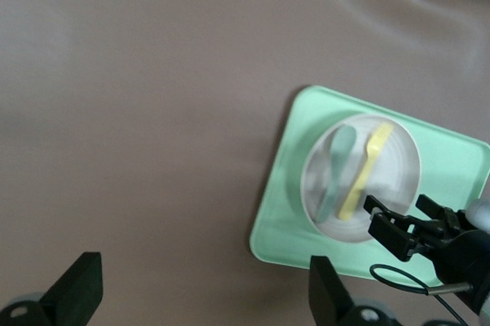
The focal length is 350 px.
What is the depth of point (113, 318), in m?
0.49
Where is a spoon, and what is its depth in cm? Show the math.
Location: (345, 135)
Edge pixels: (317, 221), (348, 126)
Size in the image = sqrt((348 - 317)**2 + (221 - 126)**2) = 100 px
Physical size ~ 14.6 cm
Distance = focal length * physical size / size in the image = 350 * 14.6 / 100 = 51.1 cm
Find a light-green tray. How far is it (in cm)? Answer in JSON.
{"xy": [456, 161], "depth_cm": 57.9}
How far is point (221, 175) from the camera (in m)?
0.49
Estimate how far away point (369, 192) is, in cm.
53.2
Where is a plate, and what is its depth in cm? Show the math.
Location: (395, 172)
Edge pixels: (306, 214), (413, 138)
Size in the image = sqrt((413 - 306)**2 + (214 - 138)**2) = 131 px
Physical size ~ 19.6 cm
Distance = focal length * physical size / size in the image = 350 * 19.6 / 131 = 52.4 cm
